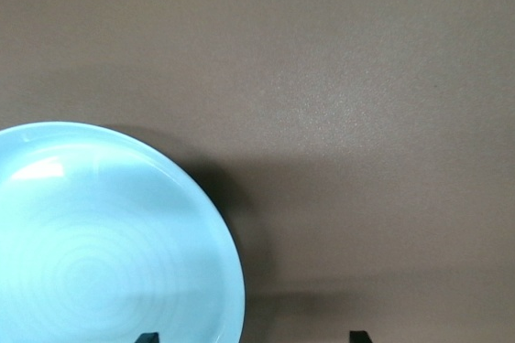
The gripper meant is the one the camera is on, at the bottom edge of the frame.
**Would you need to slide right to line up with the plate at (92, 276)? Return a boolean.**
false

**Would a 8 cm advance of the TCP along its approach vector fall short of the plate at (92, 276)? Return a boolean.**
false

